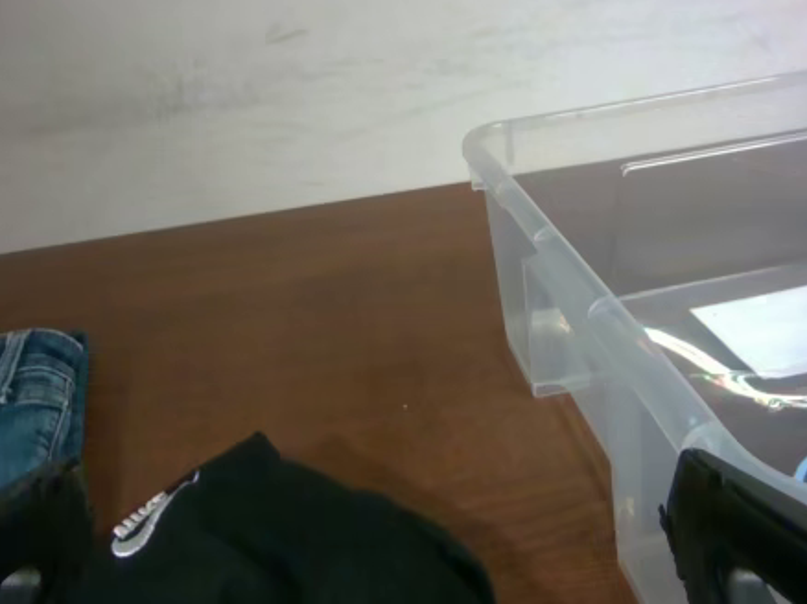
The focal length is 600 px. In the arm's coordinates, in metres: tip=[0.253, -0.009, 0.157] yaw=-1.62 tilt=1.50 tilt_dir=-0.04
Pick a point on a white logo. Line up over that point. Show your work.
White logo: pixel (135, 529)
Going straight down, the gripper lands: below the picture
Gap right in the picture ≈ -0.113 m
Gap up in the picture ≈ 0.086 m
Picture right, in the arm's axes = (cos(yaw), sin(yaw)) = (cos(-1.62), sin(-1.62)) = (-0.049, -0.999)
Picture up, in the arm's axes = (-sin(yaw), cos(yaw)) = (0.999, -0.049)
Move = gap right × picture right + gap up × picture up = -0.113 × (-0.049, -0.999) + 0.086 × (0.999, -0.049) = (0.091, 0.109) m
New position = tip + move = (0.253, -0.009) + (0.091, 0.109) = (0.344, 0.100) m
Distance to move = √(0.091² + 0.109²) = 0.142 m
Lined up before moving (within 0.02 m)? 0.142 ≥ 0.02, so no
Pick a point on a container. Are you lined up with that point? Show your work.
Container: pixel (734, 220)
Going straight down, the gripper lands: below the picture
Gap right in the picture ≈ 0.210 m
Gap up in the picture ≈ 0.285 m
Picture right, in the arm's axes = (cos(yaw), sin(yaw)) = (cos(-1.62), sin(-1.62)) = (-0.049, -0.999)
Picture up, in the arm's axes = (-sin(yaw), cos(yaw)) = (0.999, -0.049)
Move = gap right × picture right + gap up × picture up = 0.210 × (-0.049, -0.999) + 0.285 × (0.999, -0.049) = (0.274, -0.224) m
New position = tip + move = (0.253, -0.009) + (0.274, -0.224) = (0.527, -0.233) m
Distance to move = √(0.274² + (-0.224)²) = 0.354 m
Lined up (within 0.02 m)? 0.354 ≥ 0.02, so no
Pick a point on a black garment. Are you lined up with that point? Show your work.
Black garment: pixel (266, 536)
Going straight down, the gripper lands: below the picture
Gap right in the picture ≈ -0.064 m
Gap up in the picture ≈ 0.088 m
Picture right, in the arm's axes = (cos(yaw), sin(yaw)) = (cos(-1.62), sin(-1.62)) = (-0.049, -0.999)
Picture up, in the arm's axes = (-sin(yaw), cos(yaw)) = (0.999, -0.049)
Move = gap right × picture right + gap up × picture up = -0.064 × (-0.049, -0.999) + 0.088 × (0.999, -0.049) = (0.091, 0.060) m
New position = tip + move = (0.253, -0.009) + (0.091, 0.060) = (0.344, 0.051) m
Distance to move = √(0.091² + 0.060²) = 0.109 m
Lined up (within 0.02 m)? 0.109 ≥ 0.02, so no
